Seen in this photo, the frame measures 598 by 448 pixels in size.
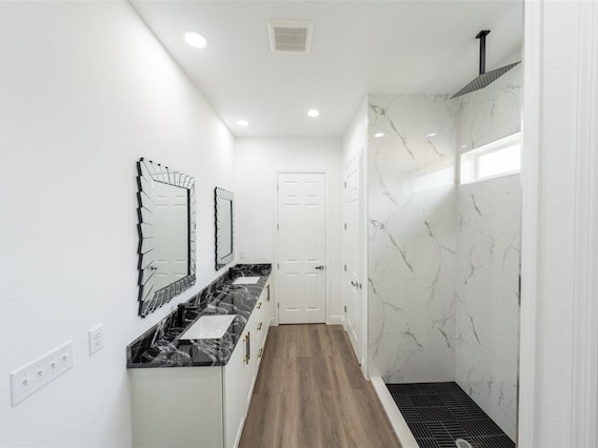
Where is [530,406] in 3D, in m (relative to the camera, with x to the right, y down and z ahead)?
(0.59, 0.47, 0.67)

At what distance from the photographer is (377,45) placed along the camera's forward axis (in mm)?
1834

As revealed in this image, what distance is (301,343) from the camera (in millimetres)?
3384

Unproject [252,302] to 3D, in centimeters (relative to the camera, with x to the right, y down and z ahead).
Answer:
(-43, 73, 251)

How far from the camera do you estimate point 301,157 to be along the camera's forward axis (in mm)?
3909

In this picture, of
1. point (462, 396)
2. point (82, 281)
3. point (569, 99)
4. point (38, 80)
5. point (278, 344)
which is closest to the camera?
point (569, 99)

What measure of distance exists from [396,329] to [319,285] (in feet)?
4.93

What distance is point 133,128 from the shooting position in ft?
4.97

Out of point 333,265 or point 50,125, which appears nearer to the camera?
point 50,125

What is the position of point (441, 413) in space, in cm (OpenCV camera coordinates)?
(118, 157, 219)

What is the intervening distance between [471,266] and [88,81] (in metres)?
2.93

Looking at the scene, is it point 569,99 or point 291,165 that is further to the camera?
point 291,165

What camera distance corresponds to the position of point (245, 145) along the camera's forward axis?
3.91 meters

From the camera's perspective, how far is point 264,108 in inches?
115

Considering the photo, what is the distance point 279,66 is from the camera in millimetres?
2088

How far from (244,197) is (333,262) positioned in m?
1.61

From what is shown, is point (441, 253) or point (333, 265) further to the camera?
point (333, 265)

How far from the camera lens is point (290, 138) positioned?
3.91 meters

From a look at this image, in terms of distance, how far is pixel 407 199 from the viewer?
8.48ft

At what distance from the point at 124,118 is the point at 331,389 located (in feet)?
8.62

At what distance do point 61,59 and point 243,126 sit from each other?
250 centimetres

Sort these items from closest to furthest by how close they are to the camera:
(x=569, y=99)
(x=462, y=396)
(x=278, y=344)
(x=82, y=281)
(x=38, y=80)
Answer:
(x=569, y=99), (x=38, y=80), (x=82, y=281), (x=462, y=396), (x=278, y=344)

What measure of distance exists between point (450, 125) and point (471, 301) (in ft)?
5.46
